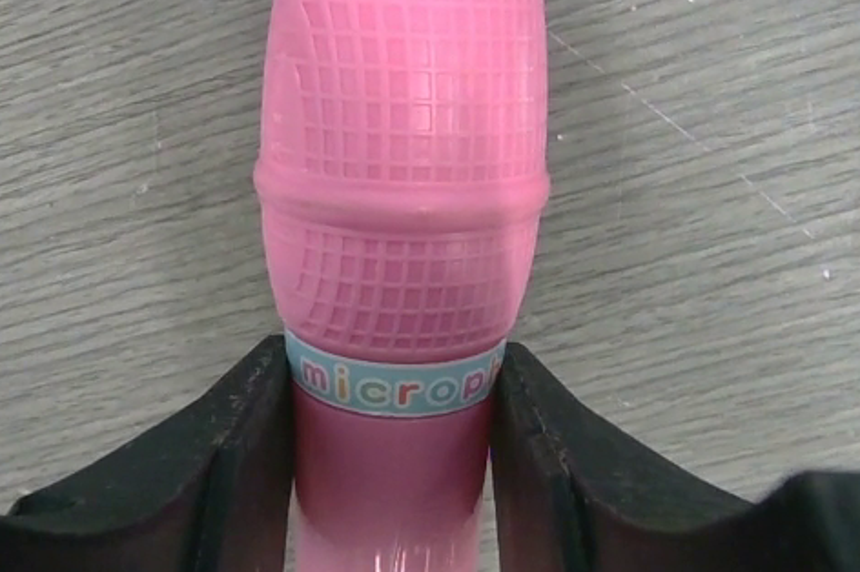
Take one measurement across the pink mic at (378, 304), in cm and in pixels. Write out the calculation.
Actual size ≈ 3.6 cm
Edges: (277, 304), (520, 304)
Size in the image = 520 - 277 = 243 px
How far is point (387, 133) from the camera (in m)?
0.10
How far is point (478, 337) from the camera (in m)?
0.12
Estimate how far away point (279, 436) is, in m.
0.13
